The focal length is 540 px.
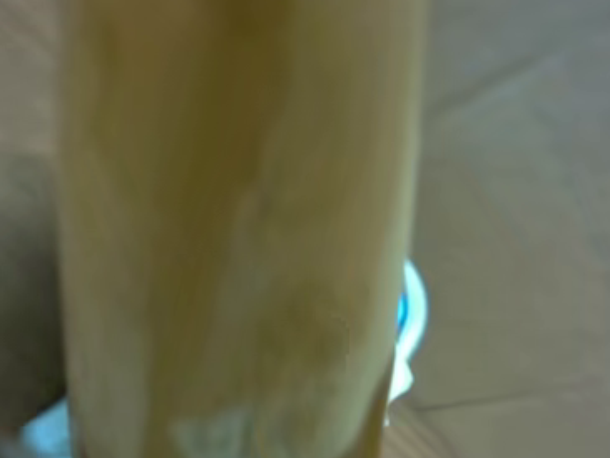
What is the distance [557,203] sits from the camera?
21.7 cm

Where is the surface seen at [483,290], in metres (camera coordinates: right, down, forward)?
(0.080, 0.028, 0.256)

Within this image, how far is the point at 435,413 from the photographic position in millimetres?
315

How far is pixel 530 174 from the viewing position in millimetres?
216

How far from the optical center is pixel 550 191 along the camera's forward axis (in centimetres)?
21.6

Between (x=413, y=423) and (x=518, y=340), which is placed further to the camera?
(x=413, y=423)

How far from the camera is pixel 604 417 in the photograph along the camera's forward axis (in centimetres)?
26.1

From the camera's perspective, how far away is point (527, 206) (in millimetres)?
224

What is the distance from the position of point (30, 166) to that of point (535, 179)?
202 mm

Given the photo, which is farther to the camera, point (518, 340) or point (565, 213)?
point (518, 340)

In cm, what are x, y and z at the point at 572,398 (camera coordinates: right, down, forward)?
(12.4, 7.9, 26.4)

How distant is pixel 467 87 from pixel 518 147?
3.0cm

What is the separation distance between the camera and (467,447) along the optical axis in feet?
1.044

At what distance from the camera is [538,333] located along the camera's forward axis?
0.254 metres

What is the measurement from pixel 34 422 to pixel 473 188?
192 mm

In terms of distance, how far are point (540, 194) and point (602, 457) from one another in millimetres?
146

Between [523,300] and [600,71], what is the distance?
0.103 m

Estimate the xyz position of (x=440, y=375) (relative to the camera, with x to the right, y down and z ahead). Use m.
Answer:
(0.072, 0.079, 0.299)

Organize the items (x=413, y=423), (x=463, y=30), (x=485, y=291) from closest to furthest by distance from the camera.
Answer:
(x=463, y=30) → (x=485, y=291) → (x=413, y=423)

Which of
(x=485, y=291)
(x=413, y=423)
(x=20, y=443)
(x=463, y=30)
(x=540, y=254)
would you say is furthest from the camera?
(x=413, y=423)

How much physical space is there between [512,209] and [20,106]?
210mm

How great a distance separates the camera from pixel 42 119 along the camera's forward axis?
0.744ft
